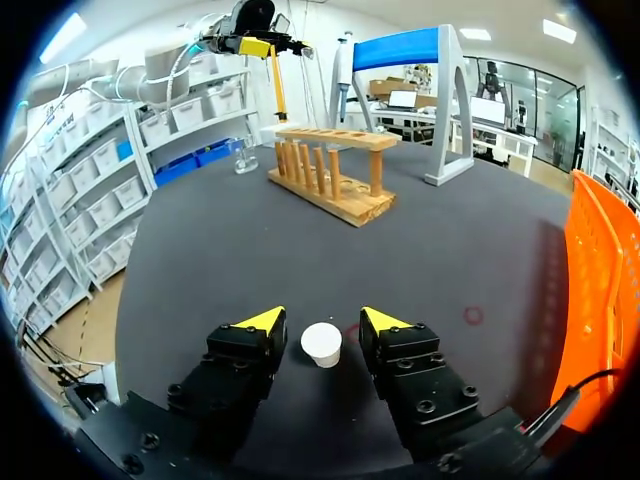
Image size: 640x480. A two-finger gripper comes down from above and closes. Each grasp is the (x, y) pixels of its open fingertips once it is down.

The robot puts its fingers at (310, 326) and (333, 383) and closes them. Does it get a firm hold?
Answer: Yes

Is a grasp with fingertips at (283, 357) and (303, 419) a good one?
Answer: No

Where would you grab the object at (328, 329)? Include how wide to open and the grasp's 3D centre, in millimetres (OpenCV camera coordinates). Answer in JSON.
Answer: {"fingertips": [[291, 362], [359, 339]], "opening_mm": 43, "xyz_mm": [1, 70, 111]}

